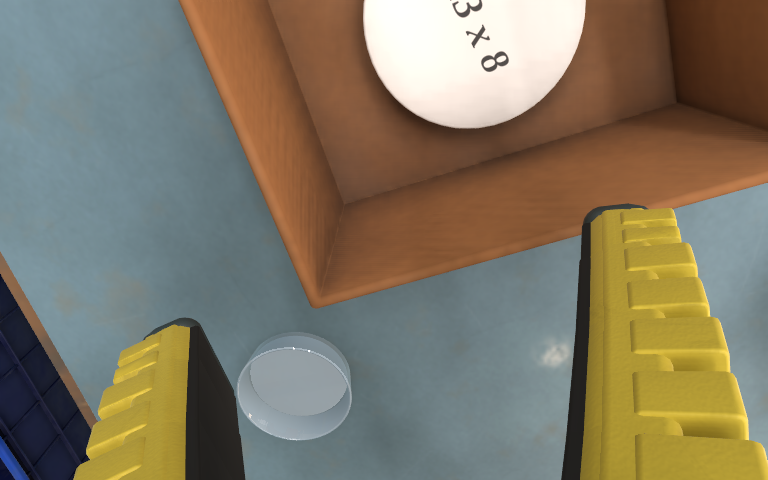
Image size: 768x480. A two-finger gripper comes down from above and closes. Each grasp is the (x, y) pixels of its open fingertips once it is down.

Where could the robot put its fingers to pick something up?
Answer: [[225, 362], [370, 396]]

